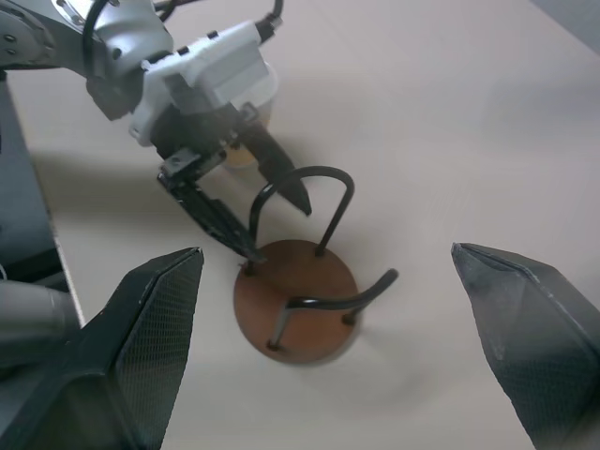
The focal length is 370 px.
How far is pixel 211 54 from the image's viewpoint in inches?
6.63

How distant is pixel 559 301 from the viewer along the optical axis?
6.6 centimetres

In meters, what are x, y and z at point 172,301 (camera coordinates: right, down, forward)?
(-0.026, 0.016, 0.079)

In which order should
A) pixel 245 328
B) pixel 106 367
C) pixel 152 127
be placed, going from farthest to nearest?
pixel 245 328 > pixel 152 127 > pixel 106 367

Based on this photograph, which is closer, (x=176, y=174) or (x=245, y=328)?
(x=176, y=174)

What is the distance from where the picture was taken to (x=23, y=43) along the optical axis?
227mm

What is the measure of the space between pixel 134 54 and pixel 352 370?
26.3 cm

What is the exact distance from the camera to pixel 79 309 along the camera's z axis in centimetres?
28.4

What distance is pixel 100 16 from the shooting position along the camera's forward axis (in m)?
0.219

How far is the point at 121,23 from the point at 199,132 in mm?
82

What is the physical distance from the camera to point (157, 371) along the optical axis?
0.070 metres

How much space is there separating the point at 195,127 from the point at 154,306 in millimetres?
166

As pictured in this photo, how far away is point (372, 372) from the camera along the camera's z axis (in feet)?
0.931

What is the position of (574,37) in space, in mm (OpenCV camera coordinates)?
(461, -309, 605)

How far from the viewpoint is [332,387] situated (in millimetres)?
275

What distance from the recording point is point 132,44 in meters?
0.220

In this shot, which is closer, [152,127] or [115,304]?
[115,304]

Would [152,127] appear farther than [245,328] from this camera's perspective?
No

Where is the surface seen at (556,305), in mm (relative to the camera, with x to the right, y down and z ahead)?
(47, 14, 65)

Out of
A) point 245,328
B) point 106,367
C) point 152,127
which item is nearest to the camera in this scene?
point 106,367

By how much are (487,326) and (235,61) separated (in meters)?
0.158

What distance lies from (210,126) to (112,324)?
0.174 metres

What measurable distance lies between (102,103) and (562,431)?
0.913 feet
